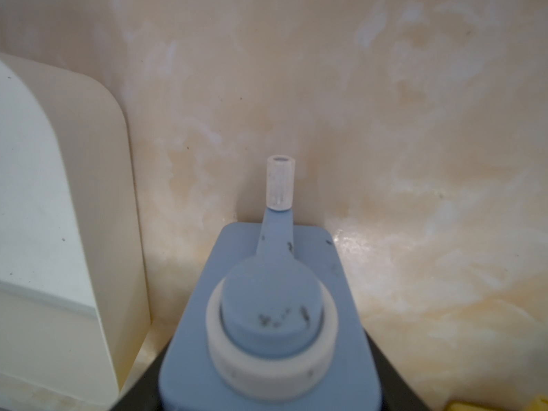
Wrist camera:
Operator: Measure the surface at <432, 397> to the surface at <453, 286>, straight line.
Robot: 8.5 cm.
Operator: Measure the surface at <285, 36> to the surface at <476, 370>, straight line.
Robot: 19.5 cm.
Operator: Measure the surface at <497, 222> to the surface at <434, 312>, straight line.
Robot: 5.4 cm.
